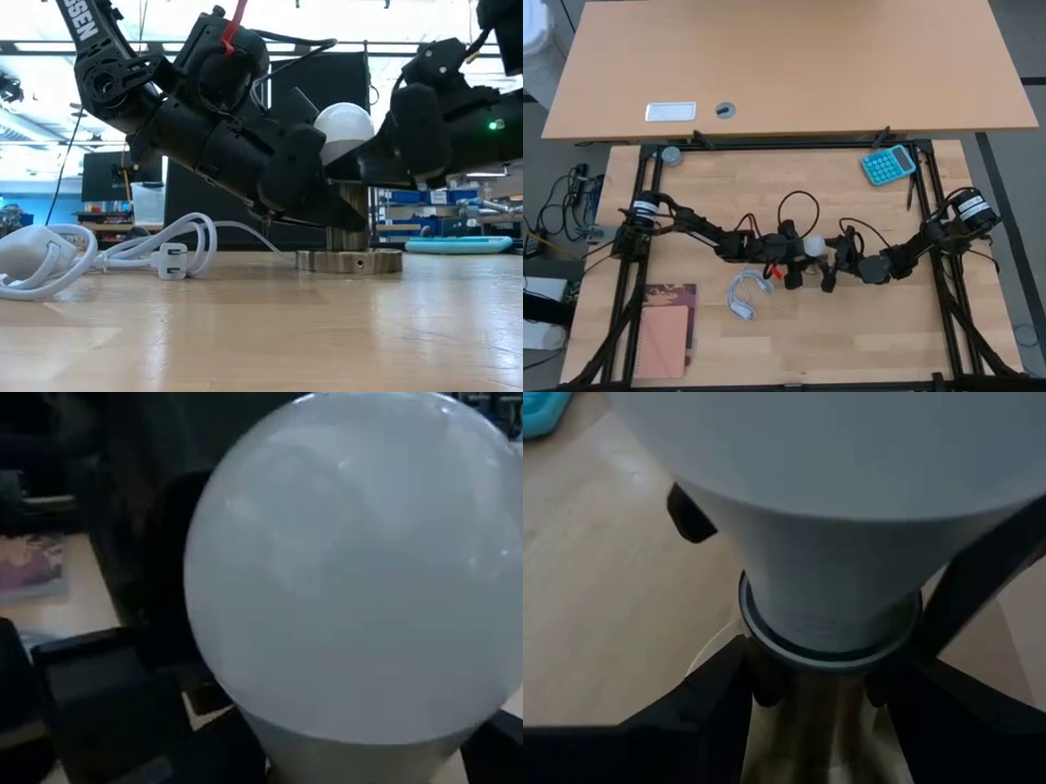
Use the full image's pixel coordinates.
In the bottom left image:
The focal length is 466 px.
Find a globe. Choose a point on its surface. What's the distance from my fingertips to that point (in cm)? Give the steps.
Where the fingertips would meet: at (364, 717), depth ≈ 10.9 cm
Globe: at (373, 567), depth ≈ 5.9 cm
Forward = object depth - fingertip depth = 5.9 - 10.9 = -5.0 cm
Right of the fingertips ≈ -0.4 cm
Down from the fingertips ≈ -2.7 cm
Straight-line distance = sqrt(forward^2 + right^2 + down^2) = sqrt((-5.0)^2 + (-0.4)^2 + (-2.7)^2) = 5.7 cm
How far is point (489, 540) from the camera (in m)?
0.06
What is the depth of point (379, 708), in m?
0.06
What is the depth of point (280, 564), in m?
0.06
